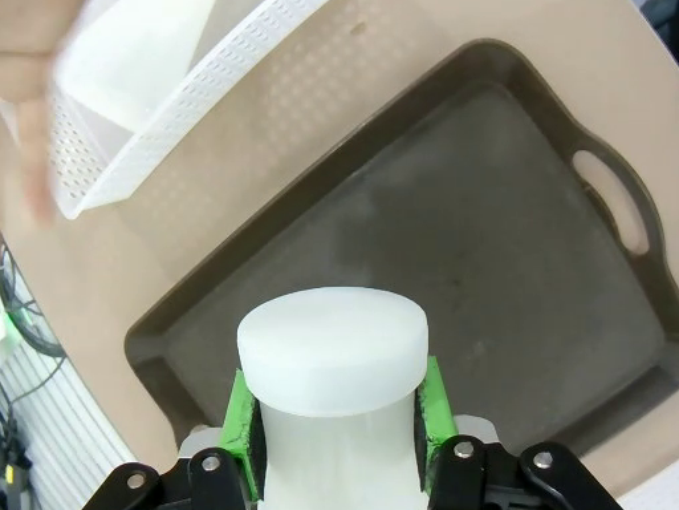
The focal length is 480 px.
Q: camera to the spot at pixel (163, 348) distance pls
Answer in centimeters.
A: 39.8
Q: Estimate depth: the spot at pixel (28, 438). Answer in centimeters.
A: 66.2
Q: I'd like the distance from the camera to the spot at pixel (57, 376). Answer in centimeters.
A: 62.4
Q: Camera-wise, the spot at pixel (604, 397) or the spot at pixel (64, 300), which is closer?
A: spot at pixel (604, 397)
